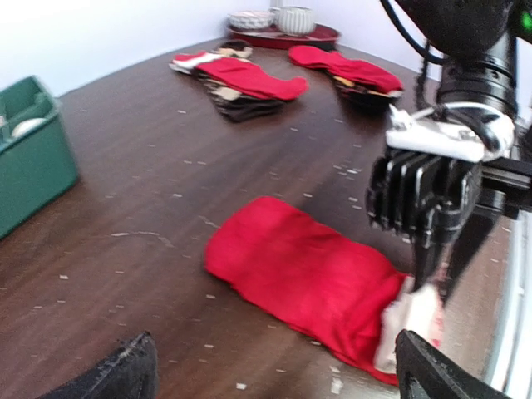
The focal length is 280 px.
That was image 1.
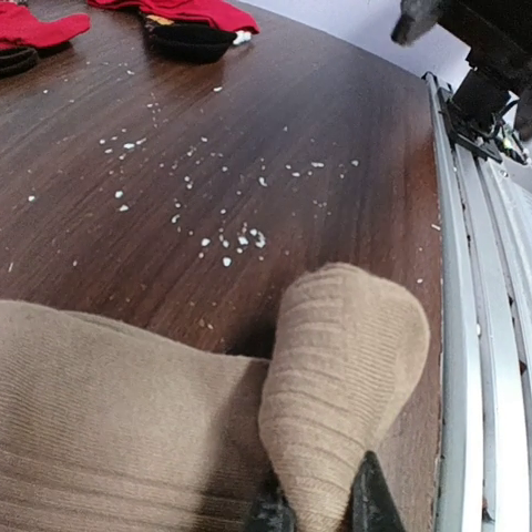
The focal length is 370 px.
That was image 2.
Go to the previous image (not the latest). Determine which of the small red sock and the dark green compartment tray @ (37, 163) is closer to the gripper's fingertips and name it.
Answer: The dark green compartment tray.
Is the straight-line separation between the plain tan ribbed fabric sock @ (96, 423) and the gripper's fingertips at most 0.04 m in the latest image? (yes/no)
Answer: No.
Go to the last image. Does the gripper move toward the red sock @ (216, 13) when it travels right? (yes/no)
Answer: No.
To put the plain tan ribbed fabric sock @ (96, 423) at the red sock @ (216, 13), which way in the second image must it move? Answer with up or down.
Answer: Up.
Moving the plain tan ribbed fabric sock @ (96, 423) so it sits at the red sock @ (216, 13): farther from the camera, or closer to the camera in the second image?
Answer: Farther.
